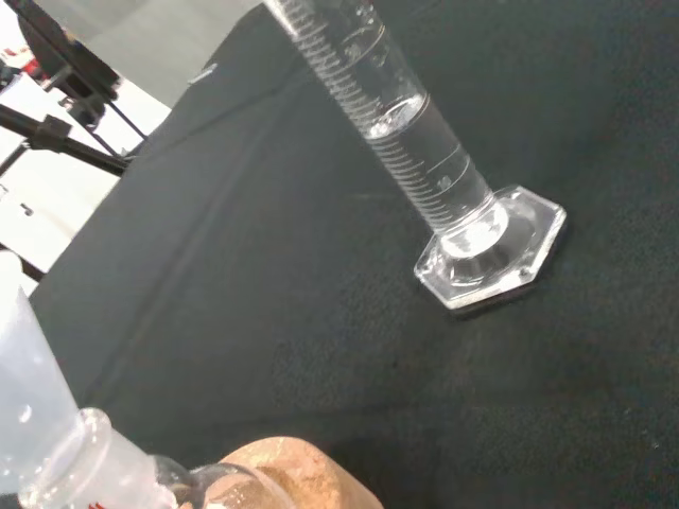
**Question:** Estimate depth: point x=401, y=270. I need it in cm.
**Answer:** 28.3 centimetres

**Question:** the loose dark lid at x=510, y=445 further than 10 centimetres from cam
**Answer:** no loose dark lid in view

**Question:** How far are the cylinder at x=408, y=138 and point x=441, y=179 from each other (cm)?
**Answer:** 2.1 centimetres

